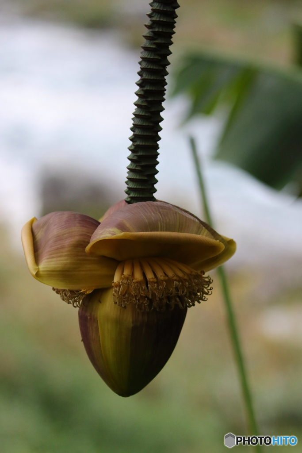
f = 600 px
Is the green flower bud at (128, 340) more than 19 centimetres wide, edge to edge? -> No
How far away from the viewer does the flower petal at (158, 235) sit? -> ~59.7 centimetres
